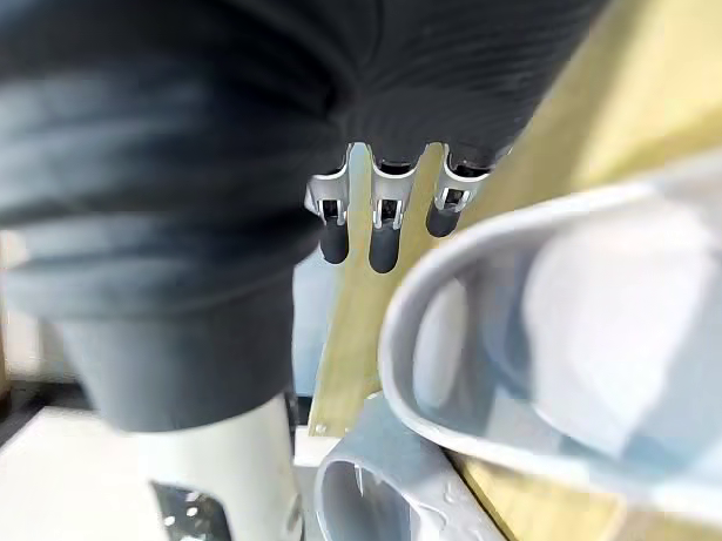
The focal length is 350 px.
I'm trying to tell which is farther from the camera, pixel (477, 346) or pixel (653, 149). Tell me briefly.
pixel (477, 346)
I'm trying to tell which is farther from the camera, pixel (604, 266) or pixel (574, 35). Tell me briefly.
pixel (604, 266)
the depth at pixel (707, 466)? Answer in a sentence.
That's 11.5 centimeters.
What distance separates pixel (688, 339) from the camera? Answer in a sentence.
I'd estimate 12.4 centimeters.
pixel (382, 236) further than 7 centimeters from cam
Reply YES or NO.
YES
